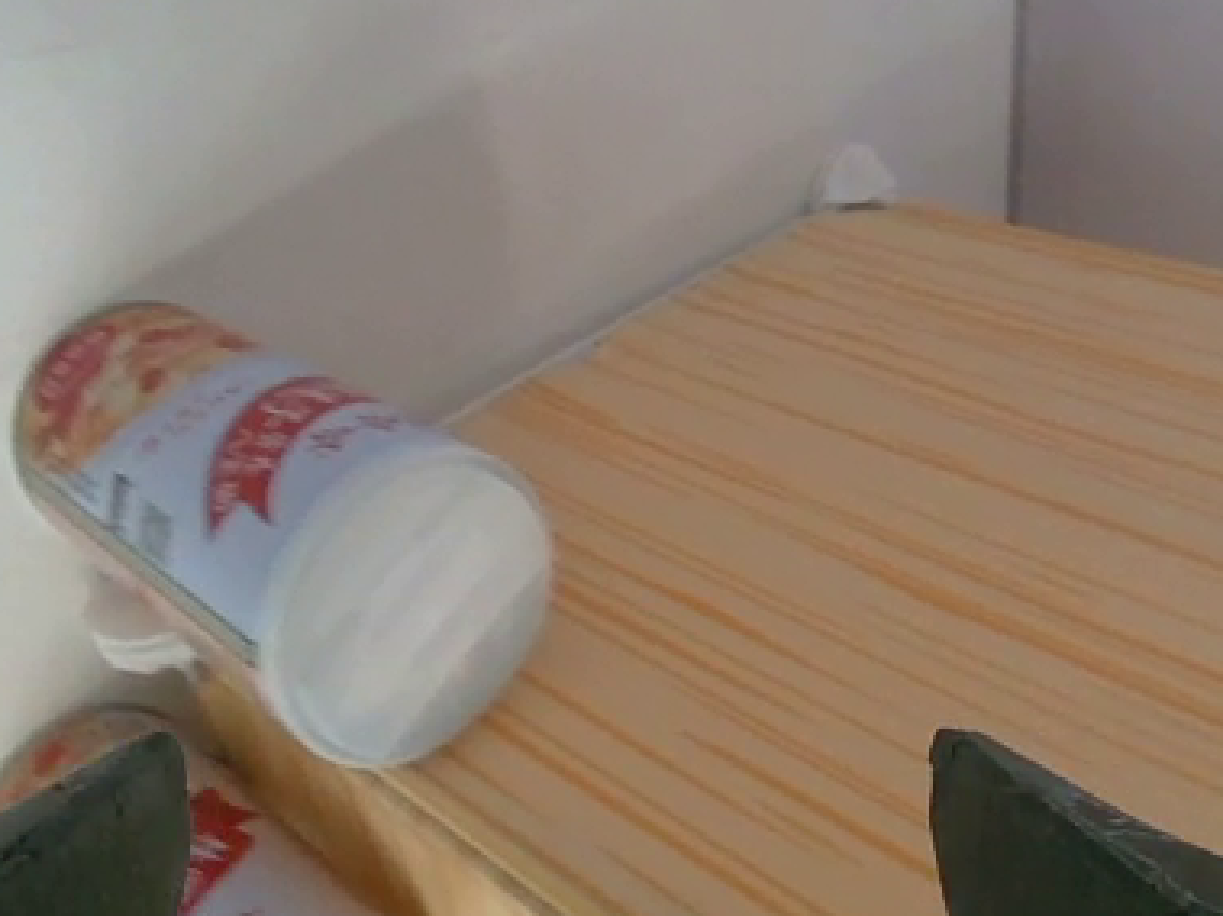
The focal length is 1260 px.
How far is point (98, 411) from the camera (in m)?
0.27
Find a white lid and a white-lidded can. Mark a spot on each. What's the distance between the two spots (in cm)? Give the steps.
White lid: at (411, 591), depth: about 23.7 cm
White-lidded can: at (324, 537), depth: about 22.2 cm
Offset across the image: about 1.7 cm
Depth offset = 23.7 - 22.2 = 1.5 cm
Straight-line distance = sqrt(offset across the image^2 + depth offset^2) = sqrt(1.7^2 + 1.5^2) = 2.3 cm
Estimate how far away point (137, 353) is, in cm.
27.8
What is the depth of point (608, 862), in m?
0.24
